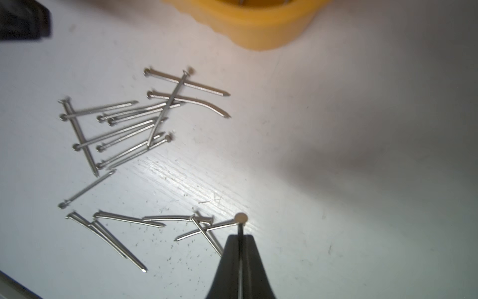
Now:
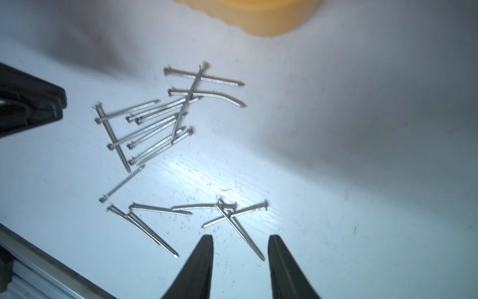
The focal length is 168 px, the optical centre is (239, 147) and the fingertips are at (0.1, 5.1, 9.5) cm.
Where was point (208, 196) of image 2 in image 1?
[183, 208]
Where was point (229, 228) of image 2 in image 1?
[204, 243]
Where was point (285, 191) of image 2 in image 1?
[264, 207]
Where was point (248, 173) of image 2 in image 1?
[228, 186]
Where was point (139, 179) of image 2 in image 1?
[108, 185]
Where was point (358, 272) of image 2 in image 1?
[331, 290]
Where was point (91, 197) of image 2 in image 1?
[50, 202]
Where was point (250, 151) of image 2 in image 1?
[231, 163]
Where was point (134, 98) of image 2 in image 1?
[109, 97]
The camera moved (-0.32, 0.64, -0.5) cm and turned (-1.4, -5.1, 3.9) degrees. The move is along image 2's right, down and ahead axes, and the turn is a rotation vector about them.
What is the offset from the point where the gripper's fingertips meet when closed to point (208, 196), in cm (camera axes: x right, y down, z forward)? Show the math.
In image 1: (183, 208)
Lens distortion: small
With the camera's turn undone = (183, 208) rotated by (1.4, 5.1, -3.9) degrees = (204, 205)
Disparity in y = 205 - 196 = 9 px, too small to triangulate
Estimated depth ≈ 17.2 cm
Right of the camera ≈ -3.2 cm
Down from the camera ≈ 4.7 cm
Offset = (right, down, depth) - fingertips = (-3.2, 4.7, 17.2) - (0.1, 5.1, 9.5) = (-3.3, -0.4, 7.7) cm
Between the fingers? no
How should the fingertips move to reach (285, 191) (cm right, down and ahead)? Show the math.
In image 1: (264, 207)
Lens distortion: small, but non-square pixels can throw off triangulation
Estimated depth ≈ 15.6 cm
Right of the camera ≈ 4.3 cm
Down from the camera ≈ 3.8 cm
Offset = (right, down, depth) - fingertips = (4.3, 3.8, 15.6) - (0.1, 5.1, 9.5) = (4.2, -1.3, 6.1) cm
Between the fingers? no
